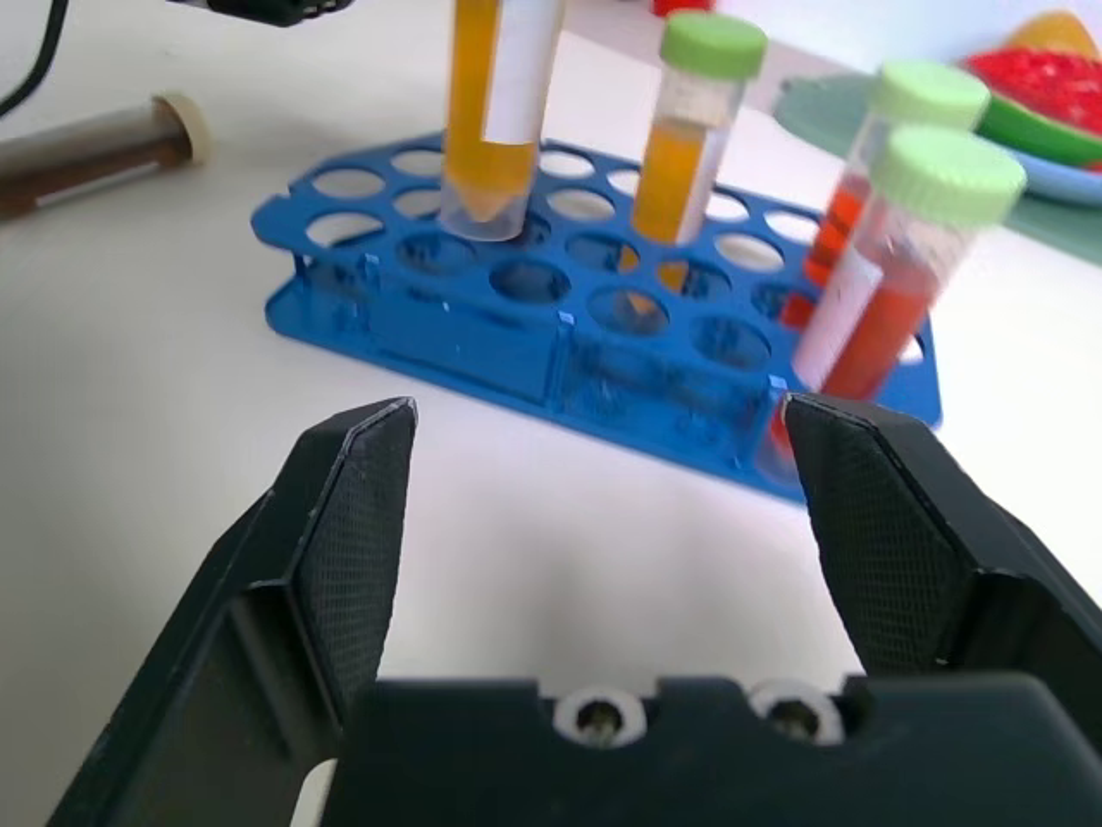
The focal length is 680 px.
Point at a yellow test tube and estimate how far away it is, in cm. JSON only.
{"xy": [503, 50], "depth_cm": 18.3}
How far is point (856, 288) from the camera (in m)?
0.18
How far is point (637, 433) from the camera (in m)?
0.24
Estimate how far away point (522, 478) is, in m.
0.22
